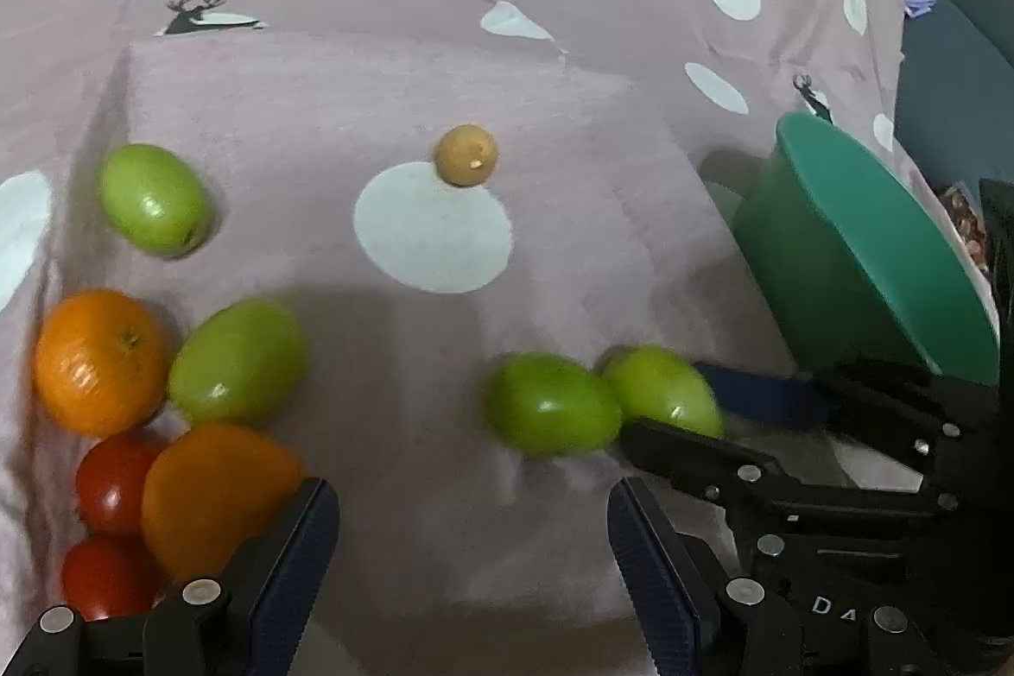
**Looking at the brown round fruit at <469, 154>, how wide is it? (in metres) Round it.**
About 0.03 metres

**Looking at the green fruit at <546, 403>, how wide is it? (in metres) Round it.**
About 0.04 metres

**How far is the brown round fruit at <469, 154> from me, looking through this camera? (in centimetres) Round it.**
About 22 centimetres

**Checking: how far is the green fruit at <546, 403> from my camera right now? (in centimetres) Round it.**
About 16 centimetres

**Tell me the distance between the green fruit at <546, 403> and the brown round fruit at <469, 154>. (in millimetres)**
About 119 millimetres

